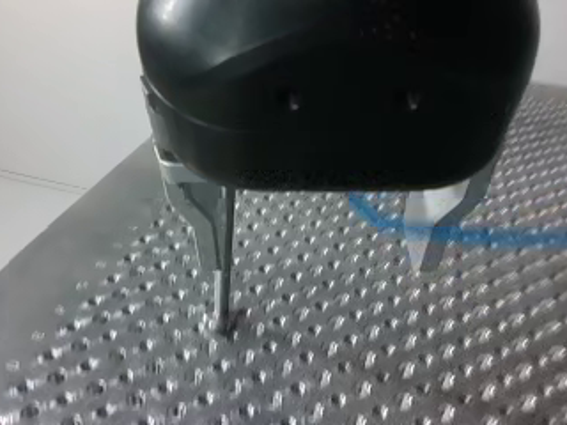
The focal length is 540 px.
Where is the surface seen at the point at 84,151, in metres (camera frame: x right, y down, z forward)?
(-0.553, -0.169, 1.497)

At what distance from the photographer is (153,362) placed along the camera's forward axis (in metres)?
0.266

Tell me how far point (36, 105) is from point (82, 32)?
27.7cm

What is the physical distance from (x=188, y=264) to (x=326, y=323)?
93 mm

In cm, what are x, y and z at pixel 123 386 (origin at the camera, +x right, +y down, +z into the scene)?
(-7.6, 8.3, 25.2)

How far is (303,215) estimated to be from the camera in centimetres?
38.8

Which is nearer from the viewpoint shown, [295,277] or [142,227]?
[295,277]

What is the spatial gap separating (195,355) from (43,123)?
1396 mm

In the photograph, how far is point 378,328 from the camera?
0.983ft

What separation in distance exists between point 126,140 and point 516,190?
1179 mm

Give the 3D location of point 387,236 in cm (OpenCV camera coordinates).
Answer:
(7.2, 1.7, 37.3)

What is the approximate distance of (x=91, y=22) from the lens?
4.231ft

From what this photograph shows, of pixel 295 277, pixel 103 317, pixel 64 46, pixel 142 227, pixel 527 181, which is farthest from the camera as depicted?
pixel 64 46

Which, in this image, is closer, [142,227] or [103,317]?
[103,317]

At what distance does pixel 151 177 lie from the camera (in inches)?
16.10

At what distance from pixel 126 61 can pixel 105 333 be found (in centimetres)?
116.1

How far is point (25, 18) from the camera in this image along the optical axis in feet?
4.356

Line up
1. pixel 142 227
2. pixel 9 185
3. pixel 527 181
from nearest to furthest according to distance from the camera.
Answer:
pixel 142 227
pixel 527 181
pixel 9 185

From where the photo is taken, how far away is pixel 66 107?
4.709 ft

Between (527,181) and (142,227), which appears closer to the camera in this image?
(142,227)

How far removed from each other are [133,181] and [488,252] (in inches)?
10.18

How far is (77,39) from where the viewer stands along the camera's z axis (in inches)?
52.08

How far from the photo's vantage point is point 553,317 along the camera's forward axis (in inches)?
12.60
